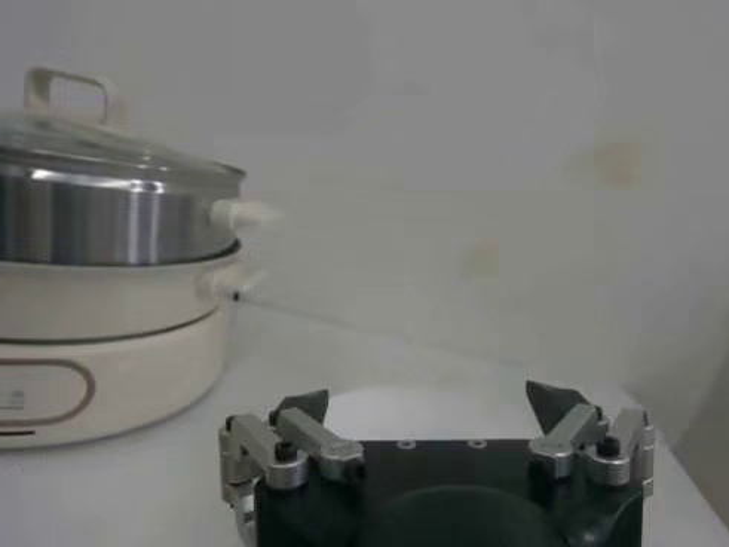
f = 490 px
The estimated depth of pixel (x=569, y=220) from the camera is 67.3 cm.
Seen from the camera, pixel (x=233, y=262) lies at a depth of 46.3 cm.
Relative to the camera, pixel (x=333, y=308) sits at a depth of 76.4 cm.
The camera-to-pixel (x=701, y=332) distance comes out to 66.8 cm.
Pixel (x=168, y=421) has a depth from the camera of 45.9 cm.
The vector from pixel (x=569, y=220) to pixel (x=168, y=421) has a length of 55.7 cm.
